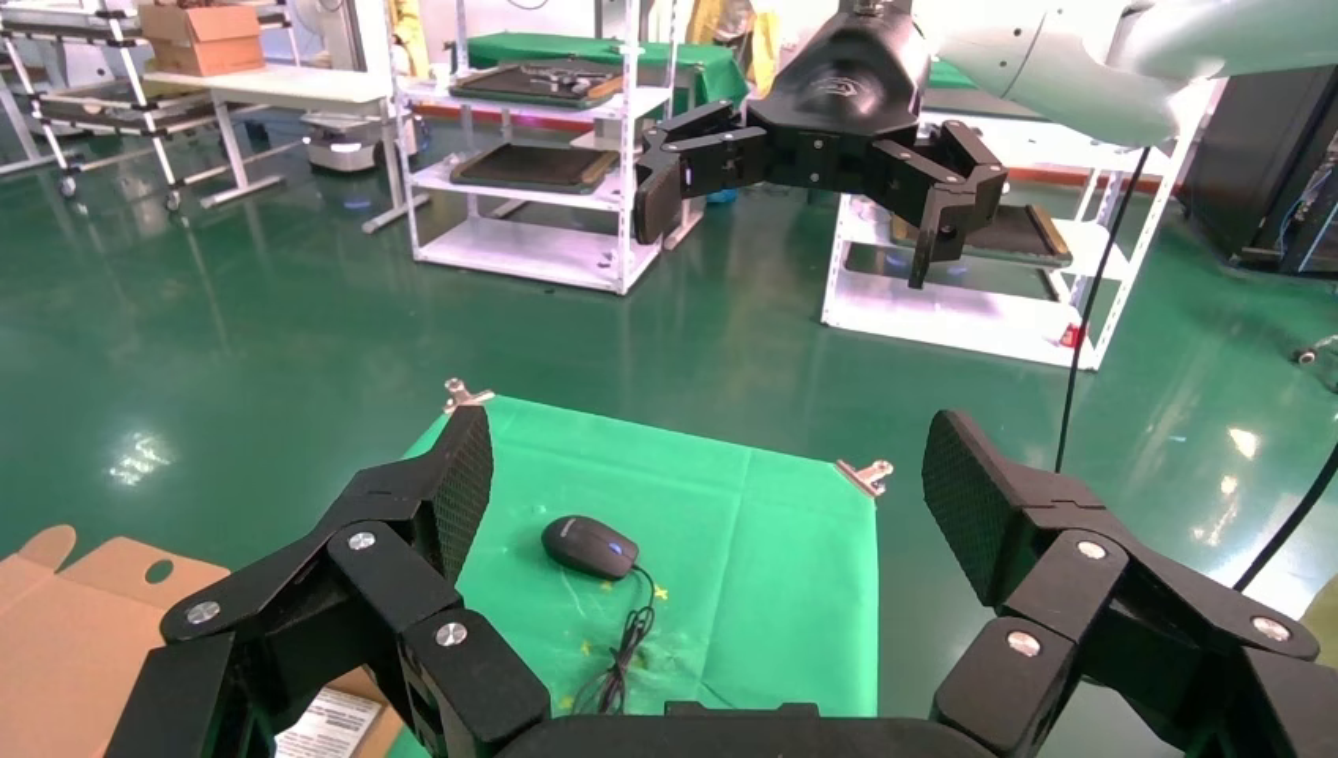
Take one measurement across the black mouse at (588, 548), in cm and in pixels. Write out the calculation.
True size ≈ 4.9 cm
Edge pixels: (581, 570), (597, 522)
Apparent size = √((597 − 581)² + (570 − 522)²) = 51 px
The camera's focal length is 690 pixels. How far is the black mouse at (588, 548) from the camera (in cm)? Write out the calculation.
Distance = focal length × true size ÷ apparent size = 690 × 4.9 ÷ 51 = 66.3 cm
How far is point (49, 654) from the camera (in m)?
0.607
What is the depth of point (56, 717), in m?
0.562
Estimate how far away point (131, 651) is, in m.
0.615
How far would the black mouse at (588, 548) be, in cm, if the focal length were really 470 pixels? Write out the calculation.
Distance = focal length × true size ÷ apparent size = 470 × 4.9 ÷ 51 = 45.2 cm
